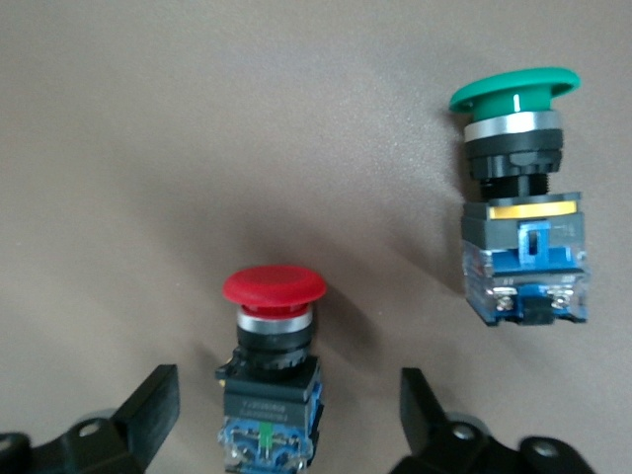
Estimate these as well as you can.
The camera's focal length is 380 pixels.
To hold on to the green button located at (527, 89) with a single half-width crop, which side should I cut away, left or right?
left

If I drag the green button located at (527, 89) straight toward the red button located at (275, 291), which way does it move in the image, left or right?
left

